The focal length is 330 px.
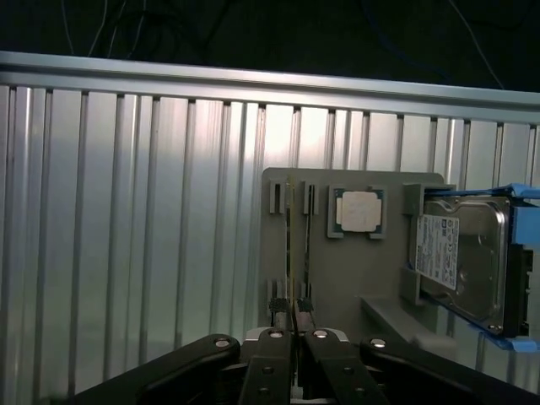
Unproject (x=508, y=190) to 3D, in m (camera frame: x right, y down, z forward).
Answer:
(0.172, -0.012, 0.236)

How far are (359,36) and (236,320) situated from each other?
3.923ft

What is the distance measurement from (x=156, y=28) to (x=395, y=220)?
3.939 feet

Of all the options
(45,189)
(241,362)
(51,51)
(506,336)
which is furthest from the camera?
(51,51)

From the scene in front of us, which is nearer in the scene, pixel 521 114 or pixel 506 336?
pixel 506 336

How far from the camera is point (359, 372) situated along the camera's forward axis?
83mm

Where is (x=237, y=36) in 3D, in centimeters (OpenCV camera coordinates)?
(-11.5, -61.8, 120.0)

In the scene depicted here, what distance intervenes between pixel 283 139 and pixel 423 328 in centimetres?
23.5

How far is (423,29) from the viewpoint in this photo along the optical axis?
123.9 centimetres

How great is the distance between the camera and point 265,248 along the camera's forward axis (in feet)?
1.217

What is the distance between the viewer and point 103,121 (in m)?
0.372

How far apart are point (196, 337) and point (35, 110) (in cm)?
31.4

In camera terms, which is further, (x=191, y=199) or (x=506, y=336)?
(x=191, y=199)

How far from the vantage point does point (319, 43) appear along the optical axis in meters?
1.213

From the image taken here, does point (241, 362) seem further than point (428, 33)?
No

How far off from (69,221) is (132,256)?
0.267 feet

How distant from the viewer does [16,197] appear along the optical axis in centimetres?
37.0

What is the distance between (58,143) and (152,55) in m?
0.978

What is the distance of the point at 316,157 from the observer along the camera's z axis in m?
0.379

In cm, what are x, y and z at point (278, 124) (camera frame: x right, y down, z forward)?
(1.0, -9.3, 37.7)

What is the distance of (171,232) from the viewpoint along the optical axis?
1.234 feet

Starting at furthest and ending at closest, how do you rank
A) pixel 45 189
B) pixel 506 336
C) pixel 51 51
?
pixel 51 51 > pixel 45 189 > pixel 506 336

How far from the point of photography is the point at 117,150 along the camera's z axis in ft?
1.227
